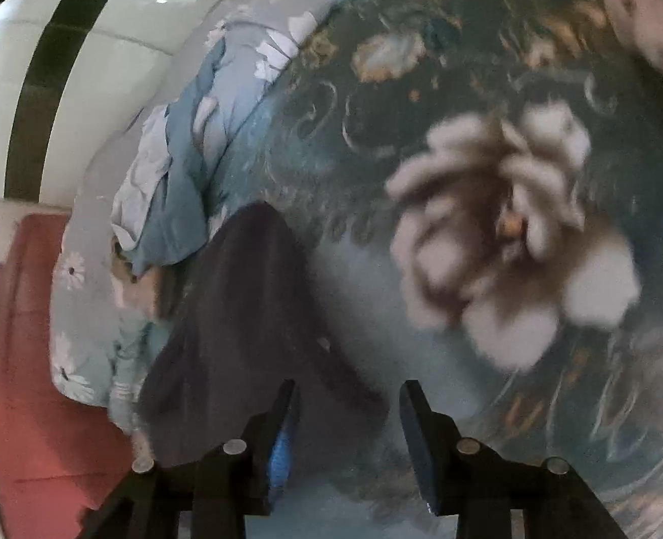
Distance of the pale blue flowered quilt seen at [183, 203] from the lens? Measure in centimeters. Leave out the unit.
39.8
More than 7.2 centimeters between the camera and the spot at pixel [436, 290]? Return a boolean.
True
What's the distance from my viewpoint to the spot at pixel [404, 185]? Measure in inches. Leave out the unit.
8.0
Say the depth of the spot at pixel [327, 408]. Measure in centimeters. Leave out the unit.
20.3
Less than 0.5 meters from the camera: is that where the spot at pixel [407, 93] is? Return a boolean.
True
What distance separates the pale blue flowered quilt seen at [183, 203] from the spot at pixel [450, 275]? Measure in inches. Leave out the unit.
14.7
